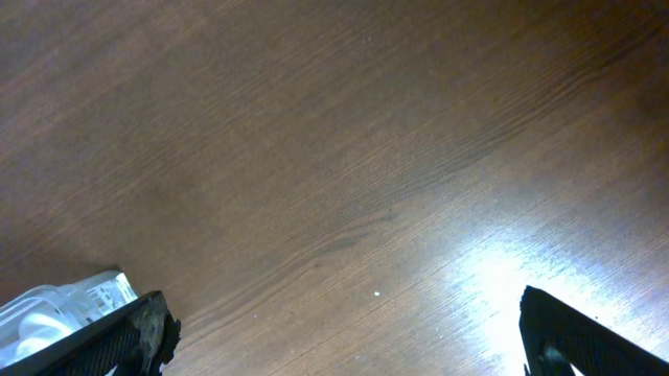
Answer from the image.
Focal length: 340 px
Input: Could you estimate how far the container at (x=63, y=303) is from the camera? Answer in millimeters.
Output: 255 mm, roughly.
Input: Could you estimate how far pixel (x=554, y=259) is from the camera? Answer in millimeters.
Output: 368 mm, roughly.
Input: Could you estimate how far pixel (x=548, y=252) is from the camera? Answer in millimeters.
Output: 368 mm, roughly.
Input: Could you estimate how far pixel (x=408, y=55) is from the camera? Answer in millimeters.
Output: 358 mm, roughly.
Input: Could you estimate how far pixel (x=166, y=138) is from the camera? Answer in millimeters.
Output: 354 mm, roughly.
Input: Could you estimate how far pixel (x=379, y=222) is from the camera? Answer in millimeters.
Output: 362 mm, roughly.
